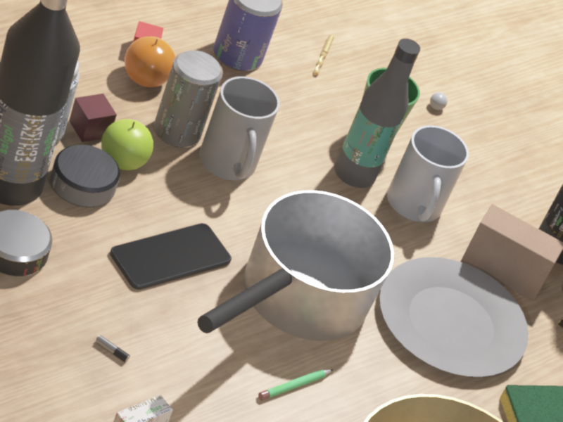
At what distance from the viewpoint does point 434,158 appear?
2.491 meters

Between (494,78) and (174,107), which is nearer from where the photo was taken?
(174,107)

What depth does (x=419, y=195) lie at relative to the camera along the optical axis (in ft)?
8.001

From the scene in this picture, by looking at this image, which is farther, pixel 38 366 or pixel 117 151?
pixel 117 151

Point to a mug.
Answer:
[238, 128]

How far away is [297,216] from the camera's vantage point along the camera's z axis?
2335 mm

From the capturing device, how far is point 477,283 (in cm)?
240.2

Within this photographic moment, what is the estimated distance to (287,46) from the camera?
265.9 centimetres

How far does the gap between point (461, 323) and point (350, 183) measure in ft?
0.865

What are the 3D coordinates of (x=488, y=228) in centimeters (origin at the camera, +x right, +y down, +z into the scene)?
(26.9, 2.3, 238.8)

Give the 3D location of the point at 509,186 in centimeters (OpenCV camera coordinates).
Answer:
(32.0, -3.4, 257.6)

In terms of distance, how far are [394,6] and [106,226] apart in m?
0.718

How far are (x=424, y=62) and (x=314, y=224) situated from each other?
0.475 meters

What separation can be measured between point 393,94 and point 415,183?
130 millimetres

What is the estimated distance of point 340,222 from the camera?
7.679ft

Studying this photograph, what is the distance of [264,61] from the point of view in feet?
8.595

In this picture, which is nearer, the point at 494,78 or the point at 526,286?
the point at 526,286

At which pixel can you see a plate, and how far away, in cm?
(454, 316), 235.6 cm

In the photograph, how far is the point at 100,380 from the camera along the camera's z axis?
6.968ft
